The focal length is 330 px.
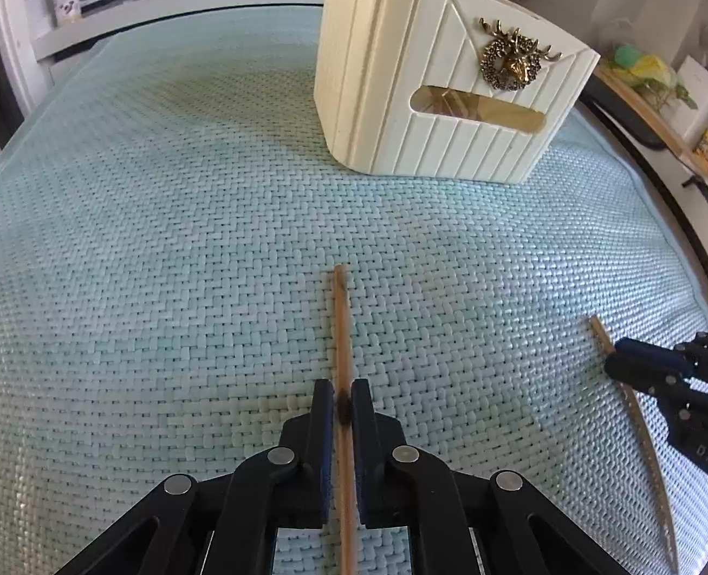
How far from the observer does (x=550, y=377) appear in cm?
14.9

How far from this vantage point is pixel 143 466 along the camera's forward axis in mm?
98

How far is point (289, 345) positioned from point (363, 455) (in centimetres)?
7.1

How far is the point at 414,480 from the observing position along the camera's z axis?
0.211 feet

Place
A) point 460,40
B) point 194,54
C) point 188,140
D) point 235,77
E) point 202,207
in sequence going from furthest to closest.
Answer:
point 194,54 > point 235,77 > point 188,140 > point 202,207 > point 460,40

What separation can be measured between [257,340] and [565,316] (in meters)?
0.172

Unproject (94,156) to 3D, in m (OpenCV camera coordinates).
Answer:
(-0.189, -0.101, 0.178)

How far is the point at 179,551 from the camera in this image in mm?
41

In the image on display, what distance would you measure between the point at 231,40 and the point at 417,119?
1.043 feet

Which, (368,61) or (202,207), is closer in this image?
(368,61)

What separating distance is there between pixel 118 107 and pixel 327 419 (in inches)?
12.35

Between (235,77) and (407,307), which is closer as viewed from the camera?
(407,307)

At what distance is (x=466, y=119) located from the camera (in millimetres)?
168

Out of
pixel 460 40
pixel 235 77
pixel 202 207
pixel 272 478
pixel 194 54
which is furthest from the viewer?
pixel 194 54

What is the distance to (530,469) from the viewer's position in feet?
0.397

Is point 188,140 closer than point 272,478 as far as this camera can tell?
No

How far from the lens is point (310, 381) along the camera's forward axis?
0.130 m

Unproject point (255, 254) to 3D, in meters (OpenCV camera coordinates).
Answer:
(-0.047, -0.016, 0.156)

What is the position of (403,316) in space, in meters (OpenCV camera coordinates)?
(0.023, 0.013, 0.151)

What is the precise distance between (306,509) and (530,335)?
14.5 cm

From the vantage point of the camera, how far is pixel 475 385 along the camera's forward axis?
139mm

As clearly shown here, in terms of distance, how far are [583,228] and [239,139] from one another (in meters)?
0.263

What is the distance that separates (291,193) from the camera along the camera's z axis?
0.181 metres
